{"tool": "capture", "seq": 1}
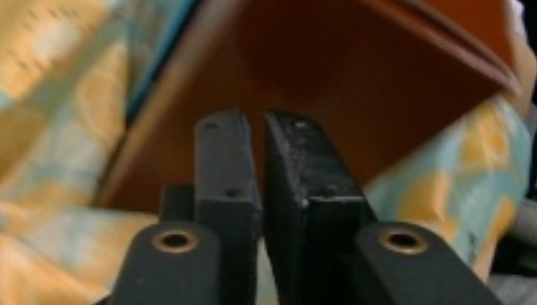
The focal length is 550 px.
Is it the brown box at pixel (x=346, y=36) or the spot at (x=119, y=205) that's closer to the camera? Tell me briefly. It's the brown box at pixel (x=346, y=36).
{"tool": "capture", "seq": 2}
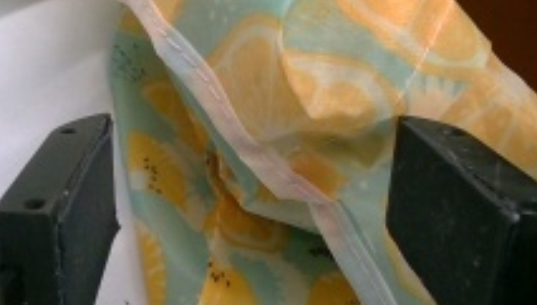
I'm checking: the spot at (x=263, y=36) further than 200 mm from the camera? no
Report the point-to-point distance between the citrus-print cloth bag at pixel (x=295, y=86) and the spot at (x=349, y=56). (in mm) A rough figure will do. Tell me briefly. About 13 mm, straight-line.
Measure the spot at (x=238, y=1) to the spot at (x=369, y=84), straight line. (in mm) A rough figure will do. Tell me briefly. They're about 31 mm apart.
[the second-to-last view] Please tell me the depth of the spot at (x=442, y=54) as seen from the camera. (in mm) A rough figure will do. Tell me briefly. I'd estimate 113 mm.
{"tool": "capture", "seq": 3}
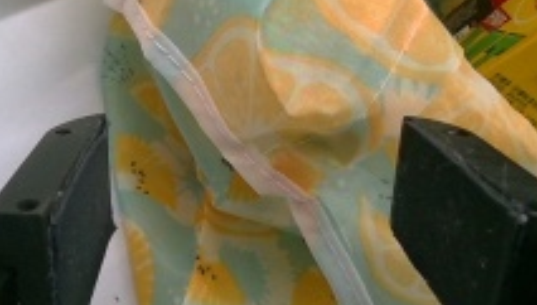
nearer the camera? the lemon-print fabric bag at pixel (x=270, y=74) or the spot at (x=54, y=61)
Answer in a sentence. The lemon-print fabric bag at pixel (x=270, y=74) is the nearer one.
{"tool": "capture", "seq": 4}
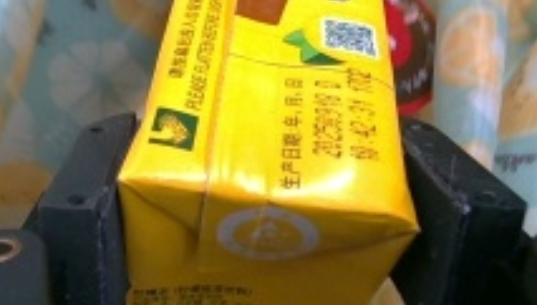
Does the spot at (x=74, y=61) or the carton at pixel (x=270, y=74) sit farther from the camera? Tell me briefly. The spot at (x=74, y=61) is the more distant one.
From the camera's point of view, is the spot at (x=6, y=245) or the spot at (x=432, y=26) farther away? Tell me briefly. The spot at (x=432, y=26) is the more distant one.
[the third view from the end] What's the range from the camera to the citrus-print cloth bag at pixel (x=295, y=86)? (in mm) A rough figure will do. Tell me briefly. About 106 mm.
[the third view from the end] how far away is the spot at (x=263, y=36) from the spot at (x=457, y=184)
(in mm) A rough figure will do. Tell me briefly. The distance is about 48 mm.
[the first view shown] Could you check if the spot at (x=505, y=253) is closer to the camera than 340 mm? no
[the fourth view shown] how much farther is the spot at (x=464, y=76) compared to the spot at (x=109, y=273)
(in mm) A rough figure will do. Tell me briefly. Depth difference is 82 mm.
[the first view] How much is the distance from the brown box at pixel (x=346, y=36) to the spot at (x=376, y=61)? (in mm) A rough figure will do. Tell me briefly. Around 9 mm, point to point.
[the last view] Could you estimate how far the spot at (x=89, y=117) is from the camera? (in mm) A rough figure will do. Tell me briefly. It's roughly 195 mm from the lens.
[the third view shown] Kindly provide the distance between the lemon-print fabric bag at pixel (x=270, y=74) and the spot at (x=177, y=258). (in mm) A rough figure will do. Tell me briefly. Straight line: 78 mm.
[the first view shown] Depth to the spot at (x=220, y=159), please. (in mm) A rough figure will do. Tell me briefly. Somewhere near 90 mm.
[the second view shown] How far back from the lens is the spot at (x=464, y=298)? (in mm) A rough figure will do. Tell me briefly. It's roughly 81 mm from the lens.
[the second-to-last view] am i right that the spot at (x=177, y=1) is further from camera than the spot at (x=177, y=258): no
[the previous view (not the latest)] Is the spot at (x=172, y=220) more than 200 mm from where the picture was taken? no
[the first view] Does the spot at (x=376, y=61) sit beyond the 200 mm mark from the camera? no
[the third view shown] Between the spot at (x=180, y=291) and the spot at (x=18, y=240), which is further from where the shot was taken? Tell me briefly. The spot at (x=180, y=291).
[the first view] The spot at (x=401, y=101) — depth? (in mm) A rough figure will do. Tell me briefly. Close to 125 mm.
